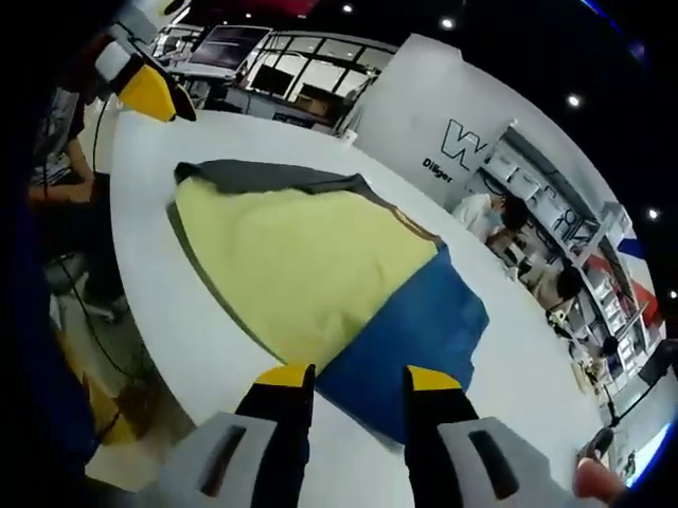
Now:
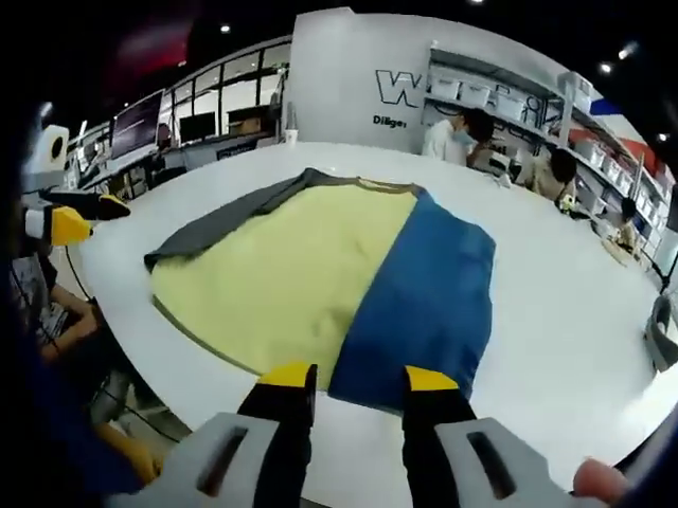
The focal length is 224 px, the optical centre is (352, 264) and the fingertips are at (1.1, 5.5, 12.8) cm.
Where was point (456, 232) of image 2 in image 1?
[461, 296]
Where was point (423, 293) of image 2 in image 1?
[421, 334]
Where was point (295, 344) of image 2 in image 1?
[297, 329]
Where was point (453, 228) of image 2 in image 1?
[460, 291]
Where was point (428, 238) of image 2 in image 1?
[437, 290]
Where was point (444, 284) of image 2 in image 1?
[438, 334]
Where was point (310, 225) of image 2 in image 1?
[343, 227]
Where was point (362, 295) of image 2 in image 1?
[372, 314]
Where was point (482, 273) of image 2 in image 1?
[471, 341]
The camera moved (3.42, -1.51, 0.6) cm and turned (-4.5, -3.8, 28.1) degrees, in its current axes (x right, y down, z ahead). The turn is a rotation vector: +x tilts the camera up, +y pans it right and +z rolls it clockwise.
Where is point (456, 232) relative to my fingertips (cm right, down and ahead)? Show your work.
Same point in image 1: (461, 296)
Lens distortion: too large to triangulate
Depth ≈ 28.5 cm
Right of the camera ≈ 14.4 cm
Down from the camera ≈ -4.5 cm
Offset = (right, down, depth) − fingertips = (14.4, -4.5, 28.5) − (1.1, 5.5, 12.8) = (13.3, -10.0, 15.7) cm
Would the fingertips close on that exact spot? no
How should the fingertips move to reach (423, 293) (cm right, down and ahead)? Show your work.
Same point in image 1: (421, 334)
Lens distortion: too large to triangulate
Depth ≈ 18.0 cm
Right of the camera ≈ 5.9 cm
Down from the camera ≈ 2.4 cm
Offset = (right, down, depth) − fingertips = (5.9, 2.4, 18.0) − (1.1, 5.5, 12.8) = (4.8, -3.1, 5.2) cm
Would the fingertips close on that exact spot? no
